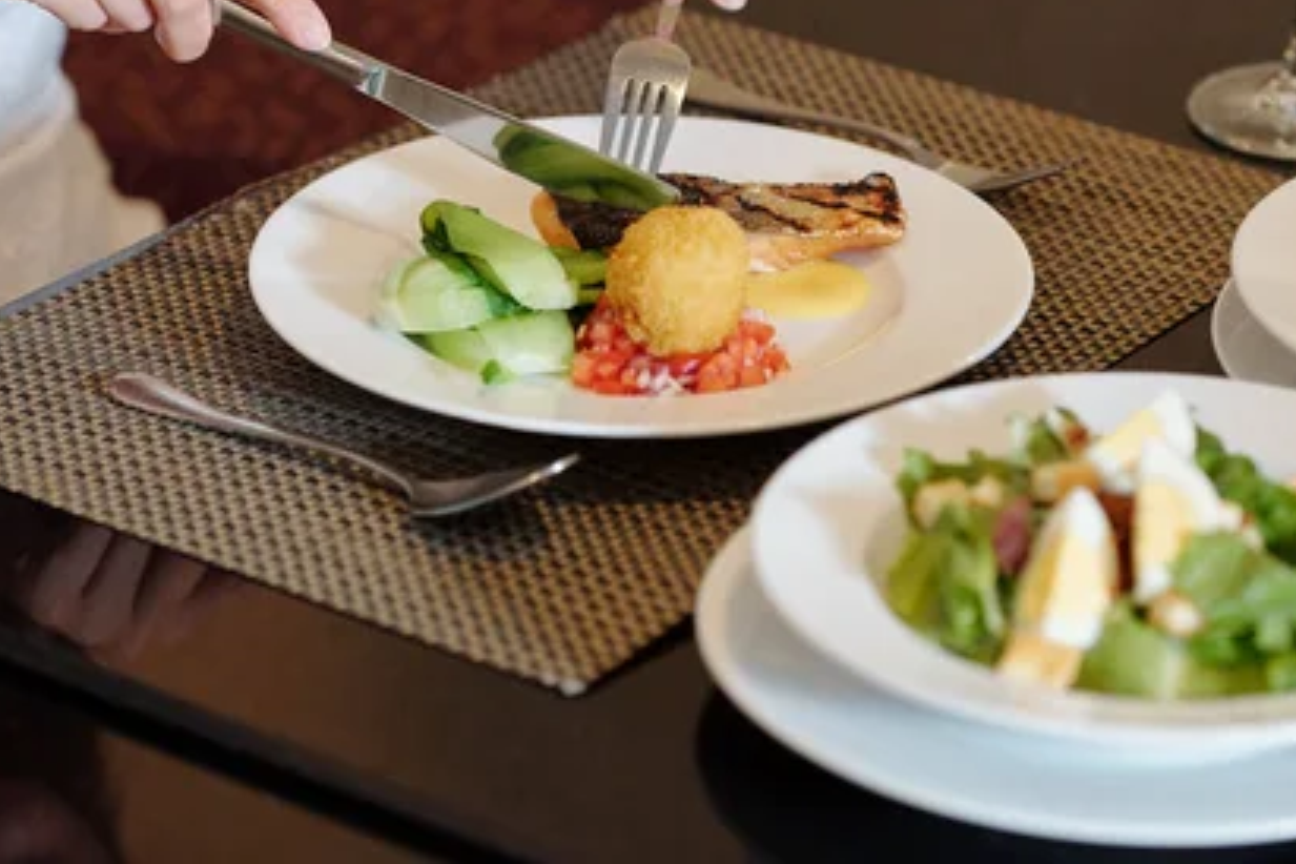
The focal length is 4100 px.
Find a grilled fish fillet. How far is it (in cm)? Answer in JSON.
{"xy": [755, 216], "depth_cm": 143.7}
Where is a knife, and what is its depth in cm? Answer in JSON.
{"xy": [461, 118], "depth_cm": 146.8}
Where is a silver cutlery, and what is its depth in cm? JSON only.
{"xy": [392, 474], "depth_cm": 129.9}
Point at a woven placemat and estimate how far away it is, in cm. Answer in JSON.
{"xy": [584, 521], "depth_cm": 128.2}
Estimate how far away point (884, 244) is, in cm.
143.2
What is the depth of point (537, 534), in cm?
127.6
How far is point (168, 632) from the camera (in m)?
1.239
